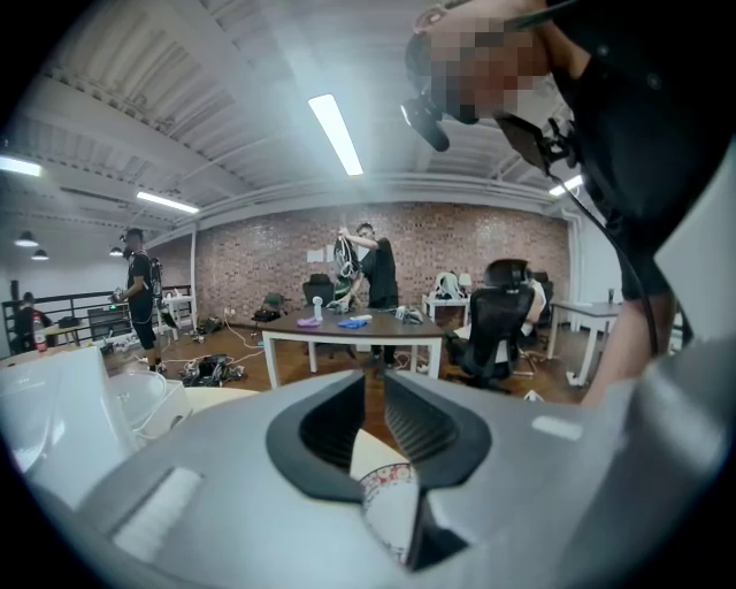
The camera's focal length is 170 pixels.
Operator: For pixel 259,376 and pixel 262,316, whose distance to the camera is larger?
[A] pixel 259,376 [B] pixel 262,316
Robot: B
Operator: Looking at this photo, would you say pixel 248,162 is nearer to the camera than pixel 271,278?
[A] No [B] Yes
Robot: B
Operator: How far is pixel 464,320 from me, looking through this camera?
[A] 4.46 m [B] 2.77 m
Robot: B
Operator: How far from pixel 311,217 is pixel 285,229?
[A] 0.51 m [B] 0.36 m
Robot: A
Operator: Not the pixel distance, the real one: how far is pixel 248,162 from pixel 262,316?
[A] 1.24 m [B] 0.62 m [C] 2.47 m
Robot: C
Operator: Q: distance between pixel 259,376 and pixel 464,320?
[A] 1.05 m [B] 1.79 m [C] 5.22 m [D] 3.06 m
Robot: D
